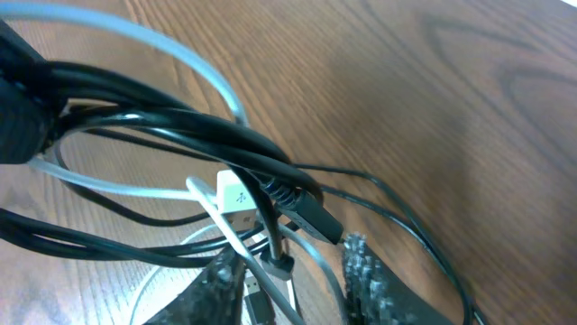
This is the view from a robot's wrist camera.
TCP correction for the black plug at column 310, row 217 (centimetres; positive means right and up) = (0.8, 1.7)
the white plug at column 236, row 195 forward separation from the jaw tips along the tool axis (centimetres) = 0.8
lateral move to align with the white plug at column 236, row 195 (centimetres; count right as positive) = -1.5
